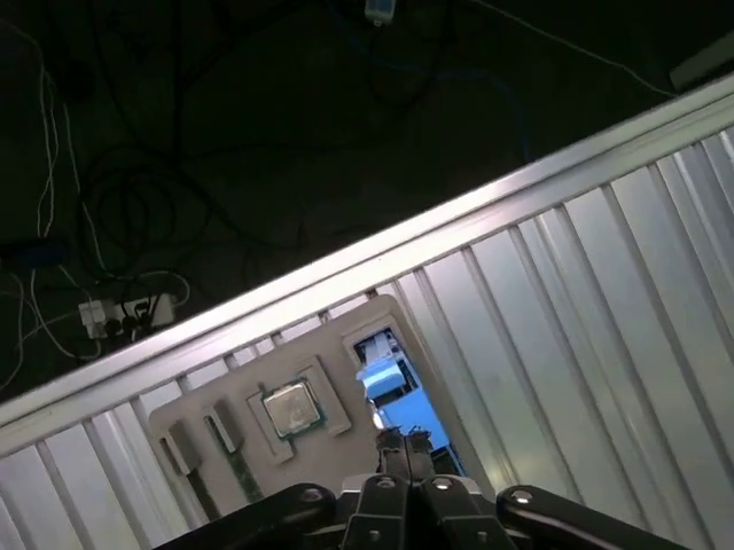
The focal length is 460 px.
narrower than 0.7 inches, the processor chip? Reply YES or NO. Answer: NO
Range to the processor chip in inches? Tell me briefly. Answer: 12.7 inches.
